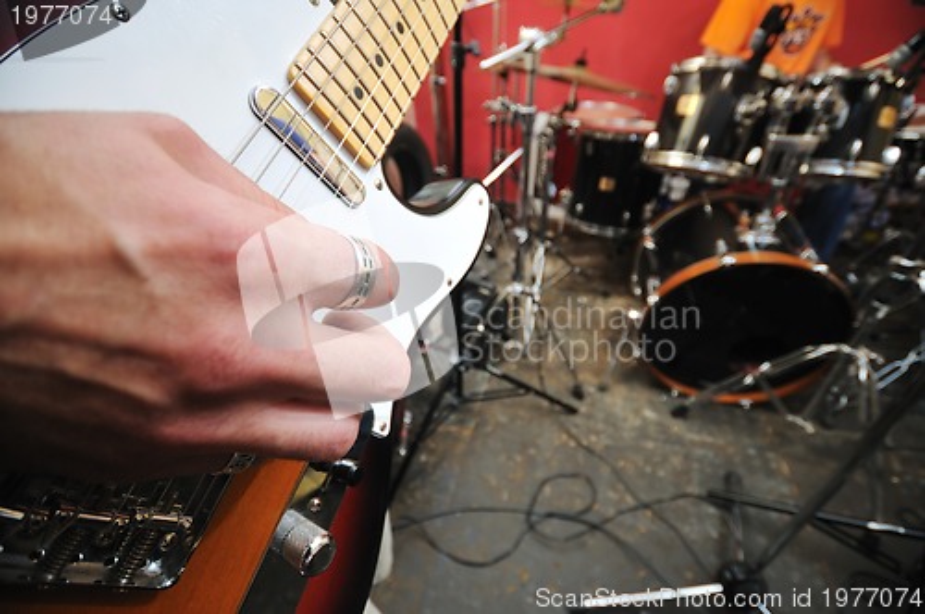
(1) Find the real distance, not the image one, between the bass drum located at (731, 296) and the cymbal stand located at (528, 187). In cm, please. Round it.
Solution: 57 cm.
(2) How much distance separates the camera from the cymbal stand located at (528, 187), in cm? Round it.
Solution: 112 cm.
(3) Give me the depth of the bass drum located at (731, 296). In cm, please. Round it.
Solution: 111 cm.
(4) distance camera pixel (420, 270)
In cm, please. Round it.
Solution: 50 cm.
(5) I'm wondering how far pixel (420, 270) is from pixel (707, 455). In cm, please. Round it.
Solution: 94 cm.
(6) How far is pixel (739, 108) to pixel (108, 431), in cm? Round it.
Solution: 140 cm.
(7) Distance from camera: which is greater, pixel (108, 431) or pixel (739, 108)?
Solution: Pixel (739, 108).
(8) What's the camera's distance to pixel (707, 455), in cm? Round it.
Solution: 107 cm.
